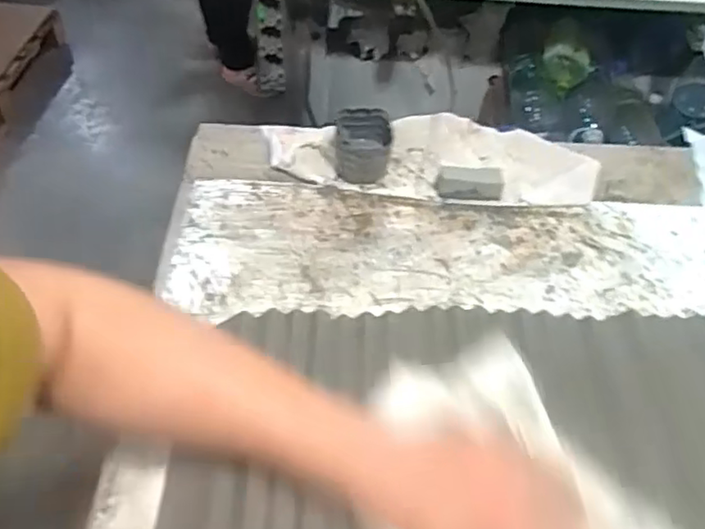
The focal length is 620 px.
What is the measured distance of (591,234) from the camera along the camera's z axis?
686mm

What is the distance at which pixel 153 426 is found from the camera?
0.348m

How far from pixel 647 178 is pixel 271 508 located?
24.07 inches

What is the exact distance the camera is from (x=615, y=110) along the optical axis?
152.0 centimetres

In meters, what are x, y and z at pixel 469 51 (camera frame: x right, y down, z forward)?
(0.310, -0.566, 1.649)

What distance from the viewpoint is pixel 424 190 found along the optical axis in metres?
0.718

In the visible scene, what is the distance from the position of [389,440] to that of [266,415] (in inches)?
3.10

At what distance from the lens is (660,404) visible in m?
0.480

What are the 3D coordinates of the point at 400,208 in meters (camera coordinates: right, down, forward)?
(0.054, -0.063, 0.700)

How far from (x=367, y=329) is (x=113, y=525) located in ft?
0.787

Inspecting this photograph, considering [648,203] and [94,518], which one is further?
[648,203]

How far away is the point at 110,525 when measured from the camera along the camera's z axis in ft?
1.477

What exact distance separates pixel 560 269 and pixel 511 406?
260mm

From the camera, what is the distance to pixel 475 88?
69.10 inches

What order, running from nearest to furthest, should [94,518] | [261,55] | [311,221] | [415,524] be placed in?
1. [415,524]
2. [94,518]
3. [311,221]
4. [261,55]

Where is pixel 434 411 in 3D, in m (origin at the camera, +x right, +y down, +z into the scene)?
(0.056, 0.101, 0.428)

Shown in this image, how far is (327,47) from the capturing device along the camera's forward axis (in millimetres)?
1688

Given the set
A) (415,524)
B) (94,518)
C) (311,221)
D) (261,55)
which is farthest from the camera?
(261,55)

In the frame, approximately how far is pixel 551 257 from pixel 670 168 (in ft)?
0.778

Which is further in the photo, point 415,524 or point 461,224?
point 461,224

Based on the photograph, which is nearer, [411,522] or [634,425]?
[411,522]

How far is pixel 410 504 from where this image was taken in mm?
364

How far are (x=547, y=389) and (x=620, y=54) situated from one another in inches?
58.26
